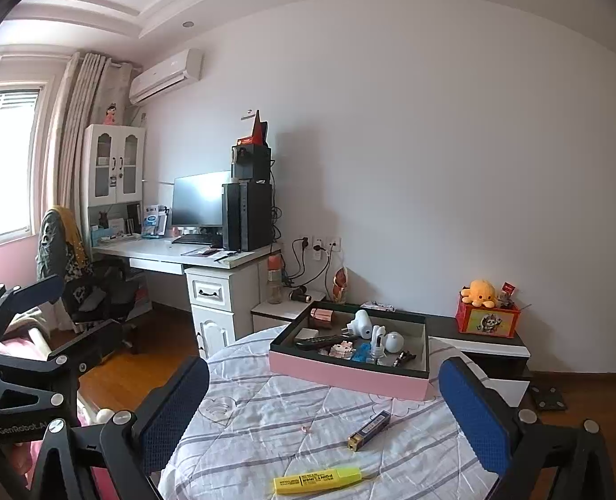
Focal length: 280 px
Is the point at column 303, row 105 more than 1 metre from where the picture was taken? (Y/N)
Y
Depth to the point at column 371, row 238, please.
1.50 metres
Where along the depth axis is the point at column 469, row 92, counting from the camera?
1.17 metres
what is distance of the point at column 296, row 208 to the camera
1.64 metres
Checking: how far is the point at column 296, row 208 from the point at column 469, row 92?
1.25 metres
What's the z-distance of the point at column 284, row 276 from the camera?
1.69 metres
